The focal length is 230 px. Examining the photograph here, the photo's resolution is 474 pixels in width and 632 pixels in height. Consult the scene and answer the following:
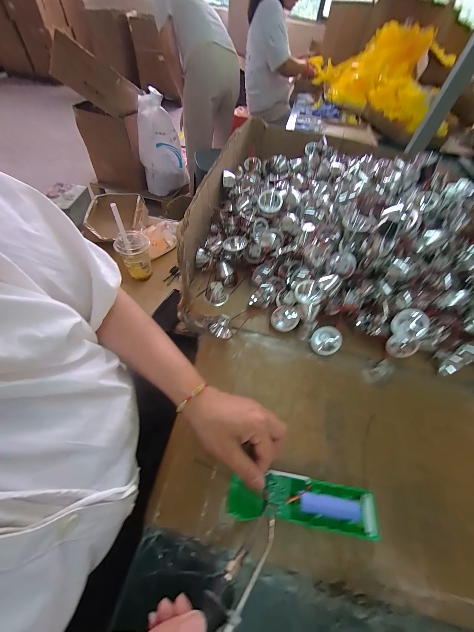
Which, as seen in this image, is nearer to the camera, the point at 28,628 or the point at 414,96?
the point at 28,628

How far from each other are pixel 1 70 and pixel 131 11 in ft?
2.936

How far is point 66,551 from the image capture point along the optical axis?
158mm

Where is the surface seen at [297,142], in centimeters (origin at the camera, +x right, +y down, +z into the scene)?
(15.1, -43.8, 57.2)

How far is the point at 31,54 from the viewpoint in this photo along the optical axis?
1242mm

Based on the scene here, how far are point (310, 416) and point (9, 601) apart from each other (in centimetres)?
29.8

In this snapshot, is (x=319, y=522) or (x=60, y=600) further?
(x=319, y=522)

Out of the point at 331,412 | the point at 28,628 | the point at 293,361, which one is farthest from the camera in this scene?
the point at 293,361

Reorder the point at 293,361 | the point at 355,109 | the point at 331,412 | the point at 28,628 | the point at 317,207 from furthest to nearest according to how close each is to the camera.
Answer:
the point at 355,109 > the point at 317,207 > the point at 293,361 > the point at 331,412 > the point at 28,628

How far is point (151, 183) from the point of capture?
139.0 cm

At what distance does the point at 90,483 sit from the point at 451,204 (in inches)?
22.53

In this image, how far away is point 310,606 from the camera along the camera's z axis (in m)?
0.220

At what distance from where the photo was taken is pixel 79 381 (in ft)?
0.603

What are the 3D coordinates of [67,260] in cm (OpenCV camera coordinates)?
(-16.0, -5.2, 21.4)

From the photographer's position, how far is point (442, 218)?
365 mm

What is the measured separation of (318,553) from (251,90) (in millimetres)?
1628

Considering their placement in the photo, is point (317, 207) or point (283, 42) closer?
point (317, 207)

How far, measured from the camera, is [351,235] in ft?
1.178

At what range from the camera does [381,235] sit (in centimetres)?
31.4

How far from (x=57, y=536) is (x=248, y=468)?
15.7 cm

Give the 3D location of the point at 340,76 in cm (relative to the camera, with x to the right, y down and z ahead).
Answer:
(47.9, -110.7, 105.1)

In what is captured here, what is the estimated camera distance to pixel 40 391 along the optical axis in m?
0.155

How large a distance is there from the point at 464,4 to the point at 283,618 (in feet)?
5.415
